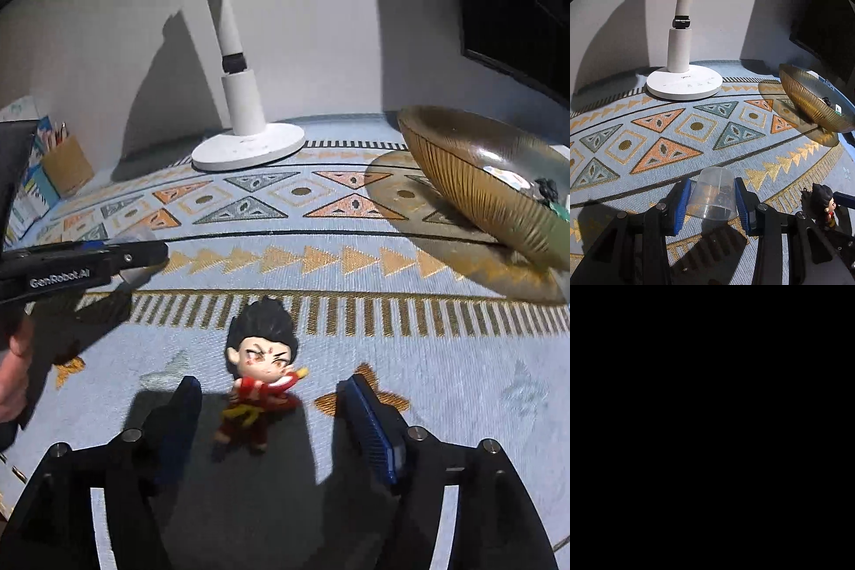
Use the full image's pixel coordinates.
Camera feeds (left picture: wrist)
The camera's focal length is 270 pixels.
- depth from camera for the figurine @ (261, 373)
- 106 millimetres.
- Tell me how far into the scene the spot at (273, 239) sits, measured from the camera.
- That's 200 millimetres.
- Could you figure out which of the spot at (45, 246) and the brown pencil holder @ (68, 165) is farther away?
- I'd go with the brown pencil holder @ (68, 165).
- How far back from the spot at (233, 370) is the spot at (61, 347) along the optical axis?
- The gap is 24 millimetres.
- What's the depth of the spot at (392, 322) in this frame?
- Approximately 140 millimetres.
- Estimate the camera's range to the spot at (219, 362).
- The spot at (219, 362) sits about 137 millimetres away.
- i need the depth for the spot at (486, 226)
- I'd say 150 millimetres.
